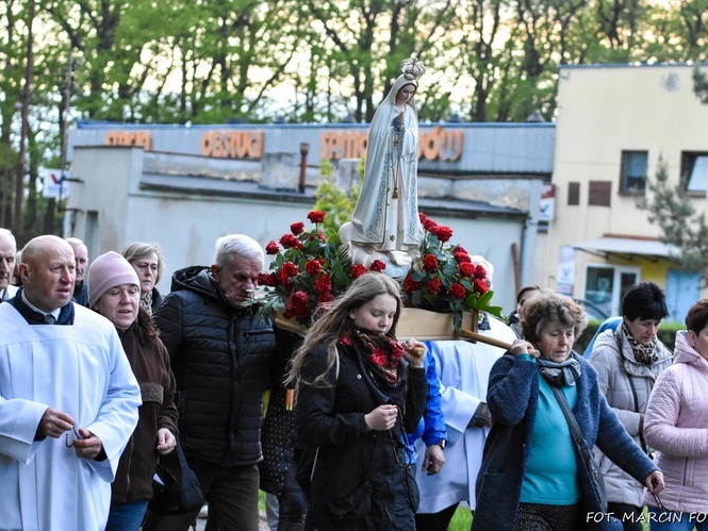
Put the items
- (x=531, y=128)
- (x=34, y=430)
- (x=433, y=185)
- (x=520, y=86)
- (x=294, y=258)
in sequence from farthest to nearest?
(x=520, y=86)
(x=531, y=128)
(x=433, y=185)
(x=294, y=258)
(x=34, y=430)

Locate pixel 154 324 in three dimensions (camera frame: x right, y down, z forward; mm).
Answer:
(-1031, 303, 6692)

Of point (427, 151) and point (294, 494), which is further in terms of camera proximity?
point (427, 151)

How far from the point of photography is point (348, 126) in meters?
43.1

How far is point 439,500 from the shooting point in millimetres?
7254

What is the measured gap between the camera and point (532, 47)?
156ft

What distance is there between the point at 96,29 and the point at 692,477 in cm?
4450

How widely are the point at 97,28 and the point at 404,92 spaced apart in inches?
1714

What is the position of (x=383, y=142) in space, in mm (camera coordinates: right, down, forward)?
(162, -672, 7022)

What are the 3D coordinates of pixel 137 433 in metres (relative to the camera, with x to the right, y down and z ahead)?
(-1.02, 0.80, 6.11)

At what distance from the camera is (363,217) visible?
6976 millimetres

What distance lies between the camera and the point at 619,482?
7.16m

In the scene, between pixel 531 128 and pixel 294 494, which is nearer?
pixel 294 494

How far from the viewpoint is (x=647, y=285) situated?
24.3ft

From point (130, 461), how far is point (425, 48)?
141 ft

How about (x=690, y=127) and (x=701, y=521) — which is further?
(x=690, y=127)

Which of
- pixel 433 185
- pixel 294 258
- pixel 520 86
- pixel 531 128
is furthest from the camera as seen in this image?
pixel 520 86

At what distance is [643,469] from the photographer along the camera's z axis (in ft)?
19.9

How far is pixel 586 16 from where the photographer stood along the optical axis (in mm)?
46904

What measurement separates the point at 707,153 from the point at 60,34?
24575 mm

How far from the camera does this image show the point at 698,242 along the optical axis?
25.8m

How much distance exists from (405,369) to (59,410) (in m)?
1.52

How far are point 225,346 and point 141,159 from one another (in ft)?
78.3
